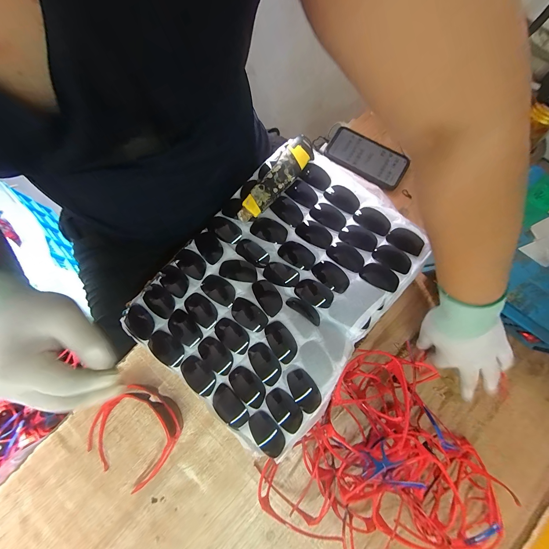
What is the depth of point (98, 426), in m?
0.371
